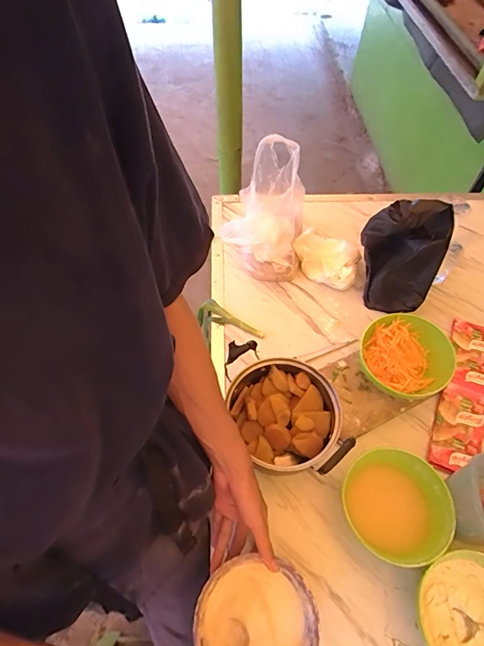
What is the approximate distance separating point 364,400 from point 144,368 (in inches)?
19.30

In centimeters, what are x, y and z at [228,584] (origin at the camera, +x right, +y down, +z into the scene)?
(-1.8, 34.8, 54.3)

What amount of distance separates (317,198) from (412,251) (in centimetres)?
39.0

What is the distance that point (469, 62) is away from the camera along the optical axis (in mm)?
1115

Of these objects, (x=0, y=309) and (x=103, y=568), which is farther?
(x=103, y=568)

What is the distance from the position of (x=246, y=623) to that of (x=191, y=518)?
147 millimetres

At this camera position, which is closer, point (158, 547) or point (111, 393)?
point (111, 393)

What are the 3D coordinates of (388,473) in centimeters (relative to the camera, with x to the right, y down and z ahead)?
(22.0, 22.7, 61.4)

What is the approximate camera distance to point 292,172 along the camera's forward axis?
2.640 ft

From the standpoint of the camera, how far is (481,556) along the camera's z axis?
1.805 feet

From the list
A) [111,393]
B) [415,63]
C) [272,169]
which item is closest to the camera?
[111,393]

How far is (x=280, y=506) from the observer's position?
2.085 ft

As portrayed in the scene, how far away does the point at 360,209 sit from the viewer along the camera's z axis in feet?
3.327

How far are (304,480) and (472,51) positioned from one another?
120.5 centimetres

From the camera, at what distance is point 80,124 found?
0.204 m

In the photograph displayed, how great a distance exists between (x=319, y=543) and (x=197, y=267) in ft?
1.504

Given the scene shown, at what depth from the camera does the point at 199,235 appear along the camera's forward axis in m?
0.415

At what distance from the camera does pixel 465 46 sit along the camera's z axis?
3.721ft

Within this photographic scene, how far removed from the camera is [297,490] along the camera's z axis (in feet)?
2.126

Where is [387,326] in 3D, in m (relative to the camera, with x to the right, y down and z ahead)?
(0.253, 0.006, 0.709)

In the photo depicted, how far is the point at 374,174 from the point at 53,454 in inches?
85.47

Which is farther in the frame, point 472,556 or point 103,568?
point 472,556

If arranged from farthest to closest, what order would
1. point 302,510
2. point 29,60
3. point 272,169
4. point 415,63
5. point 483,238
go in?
1. point 415,63
2. point 483,238
3. point 272,169
4. point 302,510
5. point 29,60
